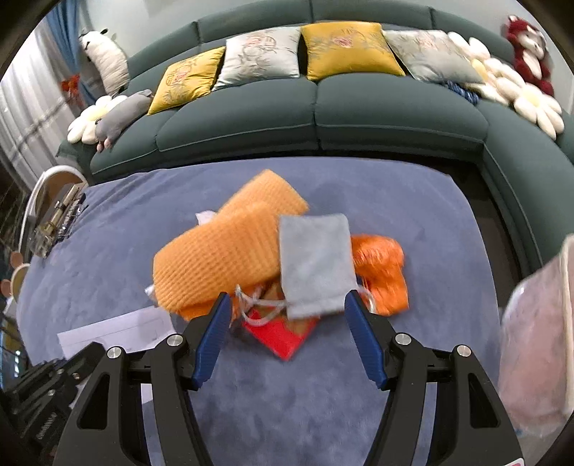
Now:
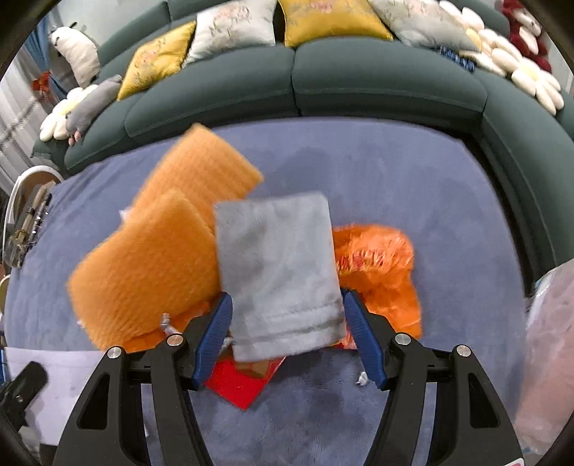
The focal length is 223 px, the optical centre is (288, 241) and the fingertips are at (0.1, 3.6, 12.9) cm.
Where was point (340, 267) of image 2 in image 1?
[355, 260]
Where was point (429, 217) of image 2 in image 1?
[419, 231]
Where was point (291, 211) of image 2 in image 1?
[324, 224]
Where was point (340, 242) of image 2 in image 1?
[355, 245]
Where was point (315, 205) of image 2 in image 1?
[340, 222]
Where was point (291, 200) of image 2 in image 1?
[324, 218]
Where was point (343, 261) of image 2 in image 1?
[357, 257]
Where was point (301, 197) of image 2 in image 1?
[330, 216]
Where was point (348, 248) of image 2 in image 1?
[360, 248]
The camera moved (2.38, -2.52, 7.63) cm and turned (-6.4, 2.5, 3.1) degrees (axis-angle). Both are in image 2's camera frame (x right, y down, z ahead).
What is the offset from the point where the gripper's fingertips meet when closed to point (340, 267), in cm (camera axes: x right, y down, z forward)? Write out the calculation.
In image 1: (355, 260)
Lens distortion: small
With the camera's turn undone = (355, 260) rotated by (6.4, -2.5, -3.1) degrees = (345, 232)
Disparity in y = 232 − 267 = -35 px
Pixels from centre = 232 − 241 = -9 px
Depth = (focal length × move down − pixels from centre × move ahead) / disparity = (223 × (-2.52) − (-9) × 7.63) / (-35) = (-561.96 − (-68.67)) / (-35) = -493.29 / (-35) = 14.1 cm
Right of the camera = (x − centre x) × depth / focal length = (340 − 288) × 14.1 / 223 = 3.3 cm
Down from the camera = (y − centre y) × depth / focal length = (267 − 241) × 14.1 / 223 = 1.6 cm
Offset = (right, down, depth) − fingertips = (3.3, 1.6, 14.1) − (0.1, 3.6, 12.9) = (3.2, -2.0, 1.2) cm
Between the fingers? no
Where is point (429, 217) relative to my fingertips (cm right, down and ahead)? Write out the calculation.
In image 1: (419, 231)
Lens distortion: too large to triangulate
Estimated depth ≈ 16.6 cm
Right of the camera ≈ 12.3 cm
Down from the camera ≈ -2.1 cm
Offset = (right, down, depth) − fingertips = (12.3, -2.1, 16.6) − (0.1, 3.6, 12.9) = (12.2, -5.7, 3.7) cm
Between the fingers? no
